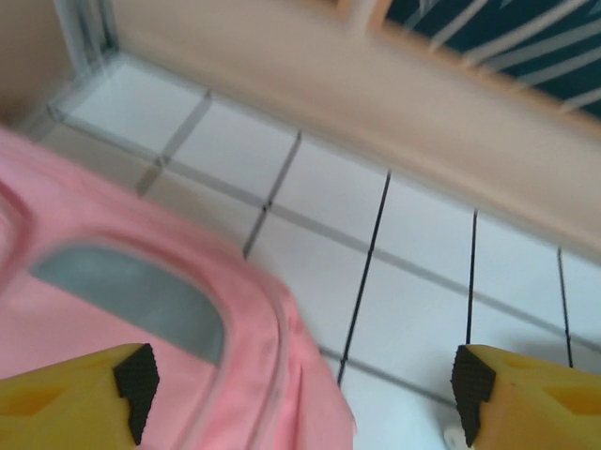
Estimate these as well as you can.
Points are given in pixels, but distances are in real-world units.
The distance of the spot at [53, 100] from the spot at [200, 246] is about 23.7 cm.
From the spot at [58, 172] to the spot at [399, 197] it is 28.9 cm.
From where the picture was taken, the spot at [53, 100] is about 33.3 cm away.
